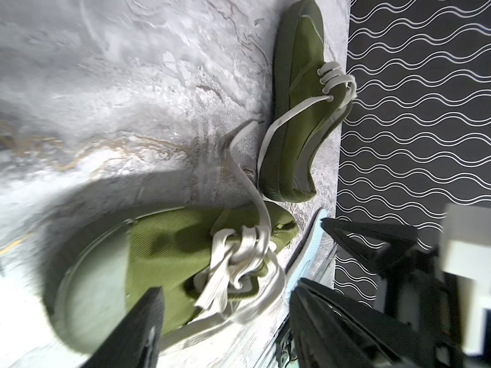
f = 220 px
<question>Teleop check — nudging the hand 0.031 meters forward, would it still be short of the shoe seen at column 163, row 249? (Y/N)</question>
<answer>Y</answer>
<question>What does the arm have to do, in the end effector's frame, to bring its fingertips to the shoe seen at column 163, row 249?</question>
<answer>left by 0.047 meters, down by 0.029 meters and forward by 0.059 meters</answer>
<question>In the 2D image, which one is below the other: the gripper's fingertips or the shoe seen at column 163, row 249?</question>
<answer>the gripper's fingertips</answer>
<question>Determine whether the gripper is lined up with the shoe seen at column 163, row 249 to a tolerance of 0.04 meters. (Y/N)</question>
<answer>N</answer>
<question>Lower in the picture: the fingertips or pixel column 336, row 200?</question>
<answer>the fingertips</answer>
